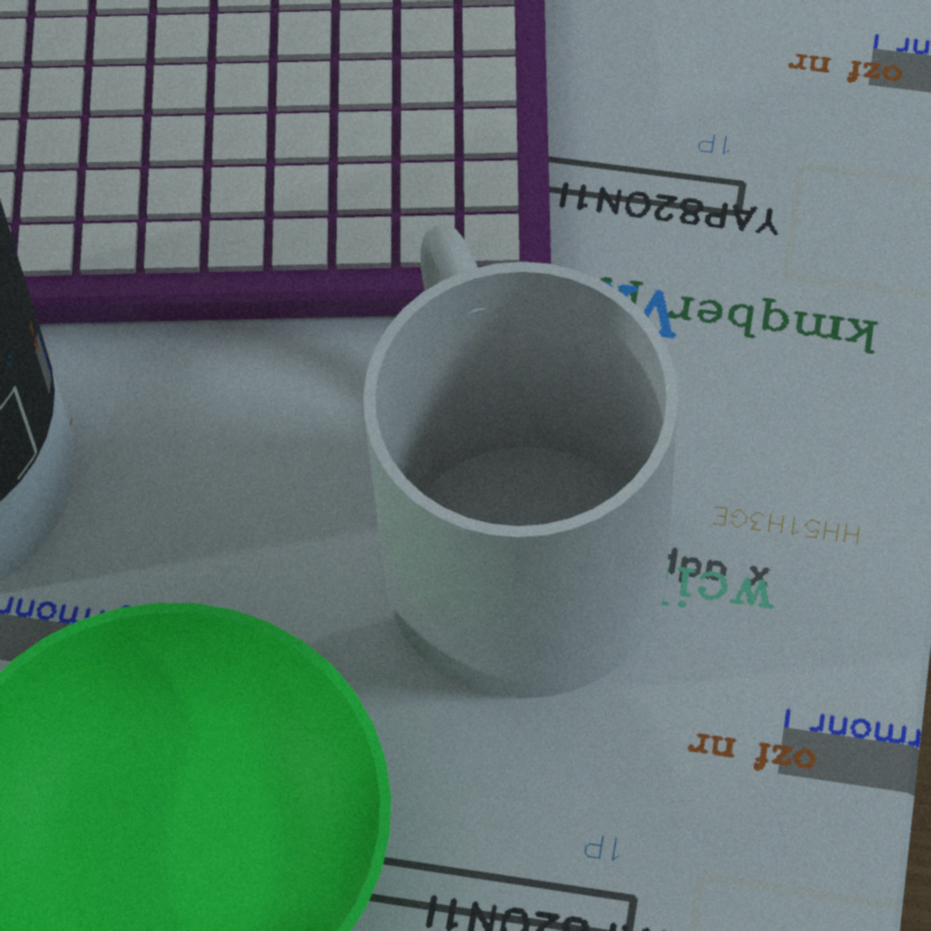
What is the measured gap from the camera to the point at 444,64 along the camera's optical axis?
0.918 metres

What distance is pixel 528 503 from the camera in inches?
33.91

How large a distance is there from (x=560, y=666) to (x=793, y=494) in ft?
0.307

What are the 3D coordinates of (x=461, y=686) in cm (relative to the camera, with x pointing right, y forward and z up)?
(-0.1, 83.9, -6.2)

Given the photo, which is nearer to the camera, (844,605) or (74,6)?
(844,605)

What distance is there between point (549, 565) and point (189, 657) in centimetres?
12.0

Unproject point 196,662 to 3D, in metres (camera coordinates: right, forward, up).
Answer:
(-0.074, 0.828, -0.054)

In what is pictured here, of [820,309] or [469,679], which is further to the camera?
[820,309]

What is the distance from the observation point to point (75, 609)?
2.803 feet

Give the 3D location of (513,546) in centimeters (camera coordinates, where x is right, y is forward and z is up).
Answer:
(1.2, 75.3, -2.0)

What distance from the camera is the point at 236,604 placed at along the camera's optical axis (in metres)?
0.854

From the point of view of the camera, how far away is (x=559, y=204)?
35.96 inches

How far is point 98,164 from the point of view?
0.907m

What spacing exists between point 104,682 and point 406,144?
0.634 feet

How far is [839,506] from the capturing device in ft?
2.829

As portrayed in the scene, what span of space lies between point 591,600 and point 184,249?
0.183 meters

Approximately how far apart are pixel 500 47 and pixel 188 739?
0.787 feet

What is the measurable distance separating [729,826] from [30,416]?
0.221m

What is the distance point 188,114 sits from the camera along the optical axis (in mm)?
916

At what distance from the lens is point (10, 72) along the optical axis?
0.922 meters
